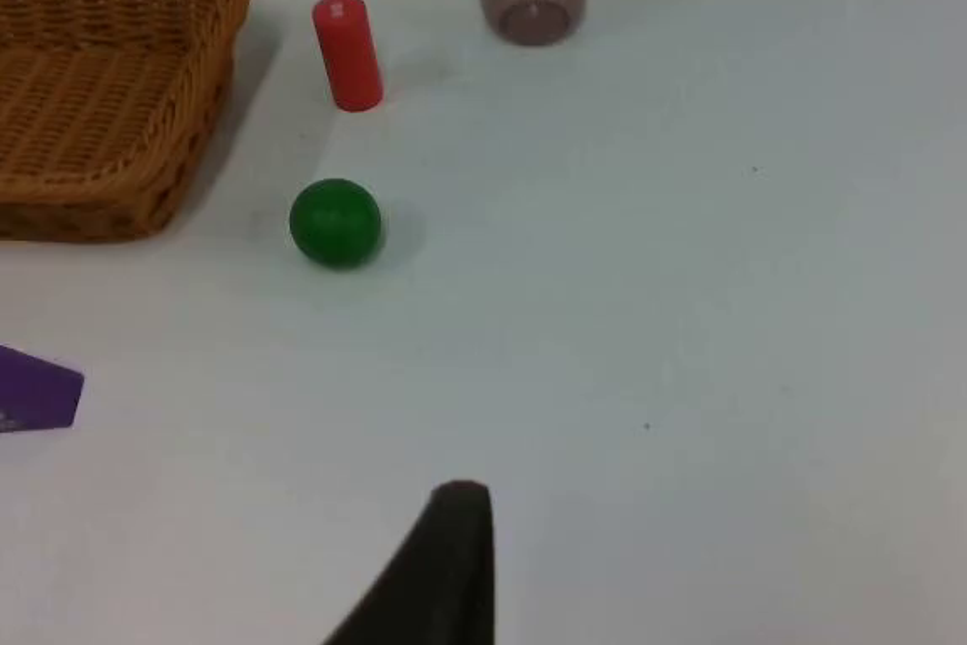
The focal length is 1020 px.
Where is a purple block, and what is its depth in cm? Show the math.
Position in the image: (39, 391)
Edge pixels: (42, 361), (42, 428)
Apparent size = 428 - 361 = 67 px
Actual size ≈ 3.0 cm
Distance = focal length · actual size / apparent size = 1020 · 3.0 / 67 = 45.7 cm
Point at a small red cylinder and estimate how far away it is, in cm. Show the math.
Position in the image: (342, 24)
Edge pixels: (324, 58), (373, 46)
Apparent size = √((373 - 324)² + (58 - 46)²) = 50 px
Actual size ≈ 2.8 cm
Distance = focal length · actual size / apparent size = 1020 · 2.8 / 50 = 57.1 cm
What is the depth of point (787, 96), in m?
0.58
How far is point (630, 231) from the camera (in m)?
0.52
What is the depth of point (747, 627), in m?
0.38
